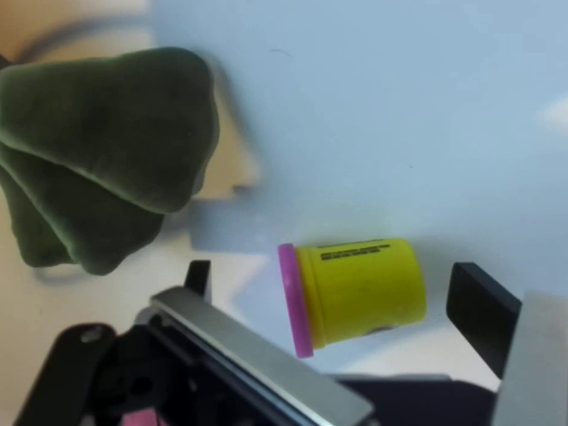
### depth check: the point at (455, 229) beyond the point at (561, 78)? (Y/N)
Y

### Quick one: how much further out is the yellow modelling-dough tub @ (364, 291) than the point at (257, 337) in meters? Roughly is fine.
Close to 0.10 m.

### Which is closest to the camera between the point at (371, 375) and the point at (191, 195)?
the point at (191, 195)

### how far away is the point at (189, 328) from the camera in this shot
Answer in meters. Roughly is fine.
Roughly 0.10 m from the viewpoint.

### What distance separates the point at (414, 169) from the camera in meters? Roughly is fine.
Looks like 0.20 m.

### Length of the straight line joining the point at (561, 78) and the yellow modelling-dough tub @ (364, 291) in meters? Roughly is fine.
~0.12 m

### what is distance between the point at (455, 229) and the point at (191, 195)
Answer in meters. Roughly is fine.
Just about 0.13 m.

